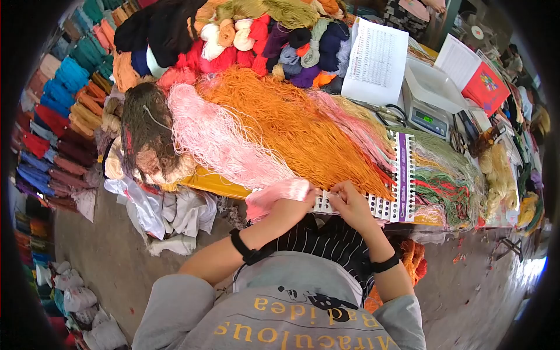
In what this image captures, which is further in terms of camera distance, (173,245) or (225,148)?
(173,245)

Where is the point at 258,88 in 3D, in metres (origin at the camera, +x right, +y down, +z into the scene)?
(-0.069, -0.255, 0.468)

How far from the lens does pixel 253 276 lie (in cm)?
37.7

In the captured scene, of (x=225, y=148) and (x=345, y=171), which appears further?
(x=225, y=148)

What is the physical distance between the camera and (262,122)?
0.477m

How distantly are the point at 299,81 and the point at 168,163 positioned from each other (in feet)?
1.506

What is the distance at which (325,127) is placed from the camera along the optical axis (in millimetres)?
445

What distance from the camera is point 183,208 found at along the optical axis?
82.5cm

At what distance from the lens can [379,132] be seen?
426 mm

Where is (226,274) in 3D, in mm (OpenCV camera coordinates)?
(-110, 190, 304)

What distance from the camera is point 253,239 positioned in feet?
1.080

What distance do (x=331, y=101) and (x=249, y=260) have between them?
48.6 cm

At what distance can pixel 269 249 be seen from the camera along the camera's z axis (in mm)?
382

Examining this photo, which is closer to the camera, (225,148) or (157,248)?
(225,148)

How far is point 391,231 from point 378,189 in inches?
27.35

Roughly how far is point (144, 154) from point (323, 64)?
1.878 ft

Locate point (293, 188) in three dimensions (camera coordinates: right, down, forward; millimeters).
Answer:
(22, 22, 352)

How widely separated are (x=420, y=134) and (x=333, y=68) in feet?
1.137

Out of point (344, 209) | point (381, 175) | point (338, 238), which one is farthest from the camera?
point (338, 238)

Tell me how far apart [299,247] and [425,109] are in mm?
636

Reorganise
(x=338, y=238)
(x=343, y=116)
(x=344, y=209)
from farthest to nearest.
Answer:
1. (x=338, y=238)
2. (x=343, y=116)
3. (x=344, y=209)

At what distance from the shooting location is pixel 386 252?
303mm

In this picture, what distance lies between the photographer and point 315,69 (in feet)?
1.506
